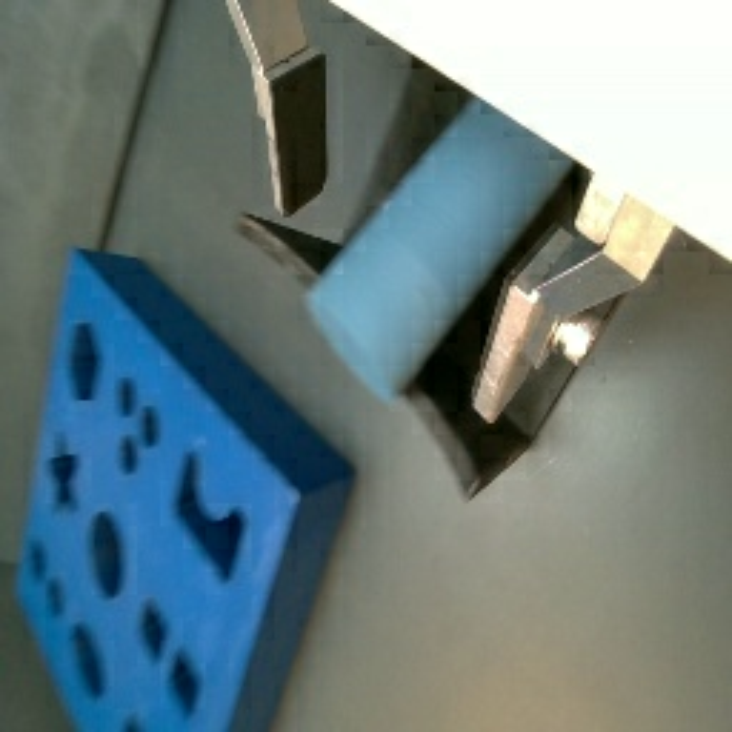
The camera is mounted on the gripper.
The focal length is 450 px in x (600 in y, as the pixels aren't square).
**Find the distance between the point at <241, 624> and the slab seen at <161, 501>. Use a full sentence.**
The direct distance between the point at <241, 624> and the slab seen at <161, 501> works out to 7.5 centimeters.

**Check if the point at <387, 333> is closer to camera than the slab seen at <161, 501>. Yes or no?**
Yes

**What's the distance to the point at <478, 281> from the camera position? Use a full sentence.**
Along the camera's viewing axis, the point at <478, 281> is 14.8 centimeters out.

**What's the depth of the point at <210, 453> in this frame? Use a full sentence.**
The point at <210, 453> lies at roughly 23.1 centimeters from the camera.

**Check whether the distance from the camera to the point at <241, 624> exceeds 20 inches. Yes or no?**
No

